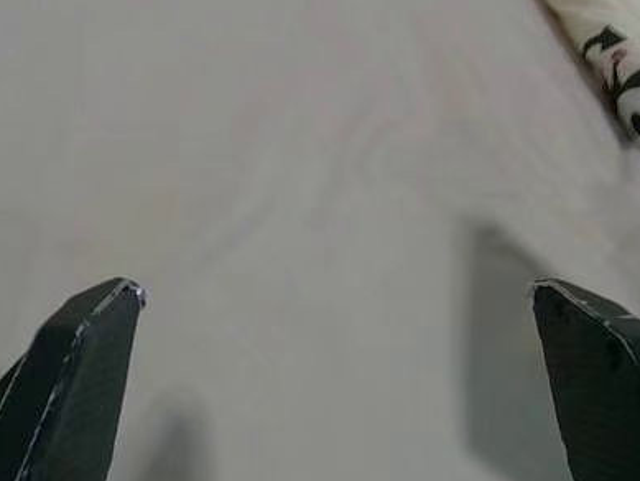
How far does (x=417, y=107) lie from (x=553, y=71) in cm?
22.2

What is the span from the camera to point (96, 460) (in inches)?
3.42

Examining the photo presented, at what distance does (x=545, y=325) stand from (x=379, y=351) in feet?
0.427

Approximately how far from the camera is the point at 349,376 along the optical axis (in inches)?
8.79

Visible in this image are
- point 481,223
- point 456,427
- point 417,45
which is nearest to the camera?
point 456,427

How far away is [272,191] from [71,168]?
0.260 ft

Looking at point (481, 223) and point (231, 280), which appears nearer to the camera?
point (231, 280)

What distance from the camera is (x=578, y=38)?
581 millimetres

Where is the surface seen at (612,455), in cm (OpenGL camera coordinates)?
(3.7, -2.7, -8.8)

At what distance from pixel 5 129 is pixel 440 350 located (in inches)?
6.73

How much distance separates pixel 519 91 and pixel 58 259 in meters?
0.374

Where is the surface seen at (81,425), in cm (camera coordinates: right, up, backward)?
(-2.9, -2.2, -8.1)

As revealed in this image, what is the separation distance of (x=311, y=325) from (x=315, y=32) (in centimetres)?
20.4

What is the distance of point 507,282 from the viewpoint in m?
0.308

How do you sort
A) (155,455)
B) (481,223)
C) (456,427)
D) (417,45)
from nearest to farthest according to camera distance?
(155,455), (456,427), (481,223), (417,45)

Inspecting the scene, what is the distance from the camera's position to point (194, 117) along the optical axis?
0.881 feet

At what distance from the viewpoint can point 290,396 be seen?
20.8 cm

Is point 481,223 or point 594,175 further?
point 594,175

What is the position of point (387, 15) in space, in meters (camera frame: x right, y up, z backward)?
(0.045, 0.151, -0.440)

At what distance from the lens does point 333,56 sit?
0.365 m

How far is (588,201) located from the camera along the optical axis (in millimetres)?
413

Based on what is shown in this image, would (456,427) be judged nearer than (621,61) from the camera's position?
Yes

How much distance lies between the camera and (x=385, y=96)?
366mm
